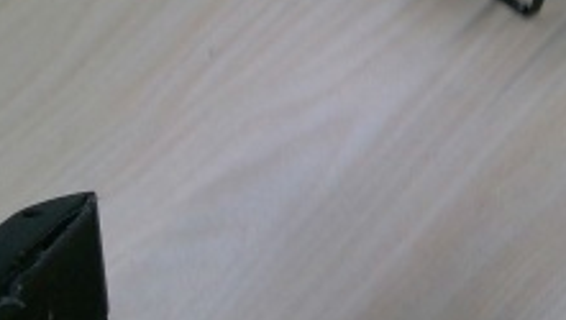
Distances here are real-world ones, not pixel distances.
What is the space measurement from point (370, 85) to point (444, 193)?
5.3 centimetres

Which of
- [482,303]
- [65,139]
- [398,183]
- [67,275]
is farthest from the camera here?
[65,139]

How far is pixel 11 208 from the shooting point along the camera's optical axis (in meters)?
0.228

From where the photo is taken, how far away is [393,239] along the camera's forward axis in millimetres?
193

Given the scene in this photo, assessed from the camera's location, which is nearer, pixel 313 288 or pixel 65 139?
pixel 313 288

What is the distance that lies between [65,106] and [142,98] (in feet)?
0.113

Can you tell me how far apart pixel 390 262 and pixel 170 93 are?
114mm

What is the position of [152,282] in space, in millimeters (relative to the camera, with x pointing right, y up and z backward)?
(-47, -45, -204)

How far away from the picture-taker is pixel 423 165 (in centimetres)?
20.2

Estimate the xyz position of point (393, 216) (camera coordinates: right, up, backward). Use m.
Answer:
(0.040, -0.020, -0.197)

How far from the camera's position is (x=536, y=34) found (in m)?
0.215

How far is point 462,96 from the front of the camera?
0.210 meters

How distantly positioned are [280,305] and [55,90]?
138 millimetres

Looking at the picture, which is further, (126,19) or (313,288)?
(126,19)

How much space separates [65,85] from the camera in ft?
0.810

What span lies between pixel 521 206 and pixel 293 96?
0.095m

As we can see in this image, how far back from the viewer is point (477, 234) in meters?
0.188

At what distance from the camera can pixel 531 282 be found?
0.586 feet

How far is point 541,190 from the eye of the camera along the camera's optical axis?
0.190 meters

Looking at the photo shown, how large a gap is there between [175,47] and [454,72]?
11.7 cm

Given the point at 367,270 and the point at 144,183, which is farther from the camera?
the point at 144,183

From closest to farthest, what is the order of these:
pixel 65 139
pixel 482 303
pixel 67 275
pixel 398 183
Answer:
1. pixel 67 275
2. pixel 482 303
3. pixel 398 183
4. pixel 65 139

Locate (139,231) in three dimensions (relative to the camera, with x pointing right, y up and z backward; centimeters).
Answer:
(-5.4, -2.7, -21.3)
